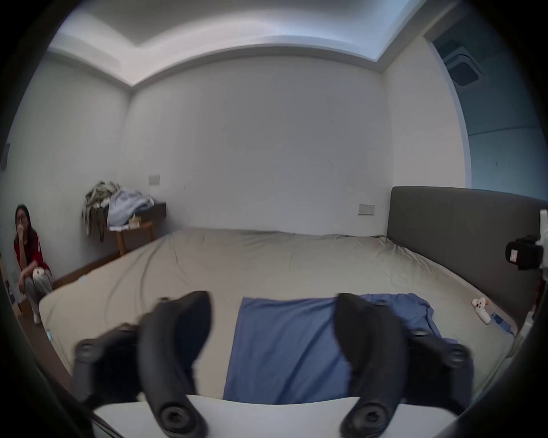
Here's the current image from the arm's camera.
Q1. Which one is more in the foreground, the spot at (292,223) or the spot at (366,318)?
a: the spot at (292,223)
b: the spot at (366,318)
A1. b

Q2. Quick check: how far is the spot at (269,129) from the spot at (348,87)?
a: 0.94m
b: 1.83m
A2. a

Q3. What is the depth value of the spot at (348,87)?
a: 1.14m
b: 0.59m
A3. a

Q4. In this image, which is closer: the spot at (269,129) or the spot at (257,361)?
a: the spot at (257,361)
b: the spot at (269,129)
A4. a

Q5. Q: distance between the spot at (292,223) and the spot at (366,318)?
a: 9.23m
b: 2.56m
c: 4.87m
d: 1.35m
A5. d

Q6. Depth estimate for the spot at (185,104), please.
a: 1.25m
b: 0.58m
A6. a

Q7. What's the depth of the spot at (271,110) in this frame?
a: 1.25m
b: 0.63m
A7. a

